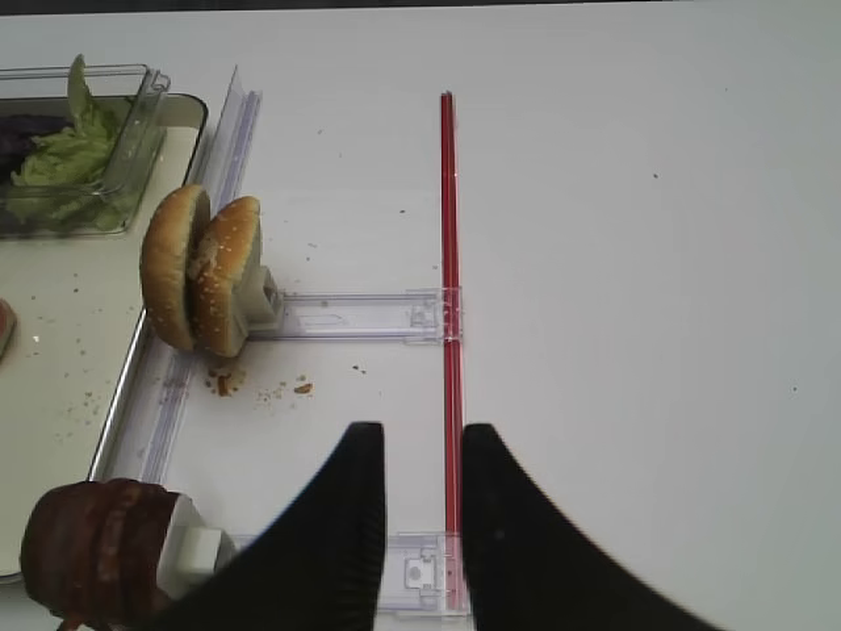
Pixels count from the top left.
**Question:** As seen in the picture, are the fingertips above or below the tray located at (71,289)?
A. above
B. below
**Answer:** B

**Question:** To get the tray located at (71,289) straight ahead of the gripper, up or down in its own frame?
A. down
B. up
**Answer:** A

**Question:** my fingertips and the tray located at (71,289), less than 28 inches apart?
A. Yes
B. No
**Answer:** A

